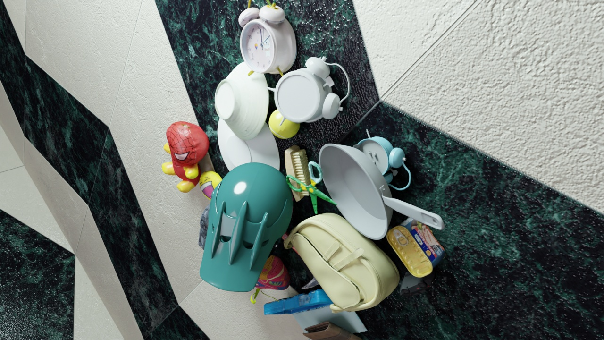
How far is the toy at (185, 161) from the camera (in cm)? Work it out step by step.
Endpoints: (197, 125), (180, 191)
Actual size ≈ 18.9 cm
Size in pixels = √((197 - 180)² + (191 - 125)²) = 68 px
Focal length ≈ 430 px
Depth = focal length · actual size / size in pixels = 430 · 18.9 / 68 = 119.5 cm
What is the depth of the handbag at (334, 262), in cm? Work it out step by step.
Endpoints: (310, 217), (376, 305)
Actual size ≈ 22.9 cm
Size in pixels = √((376 - 310)² + (305 - 217)²) = 110 px
Depth = focal length · actual size / size in pixels = 430 · 22.9 / 110 = 89.5 cm
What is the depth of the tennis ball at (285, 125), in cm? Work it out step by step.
Endpoints: (269, 117), (296, 134)
Actual size ≈ 6.7 cm
Size in pixels = √((296 - 269)² + (134 - 117)²) = 32 px
Depth = focal length · actual size / size in pixels = 430 · 6.7 / 32 = 90.0 cm
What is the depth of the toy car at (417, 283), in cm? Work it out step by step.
Endpoints: (401, 283), (432, 283)
Actual size ≈ 6.0 cm
Size in pixels = 432 - 401 = 31 px
Depth = focal length · actual size / size in pixels = 430 · 6.0 / 31 = 83.2 cm
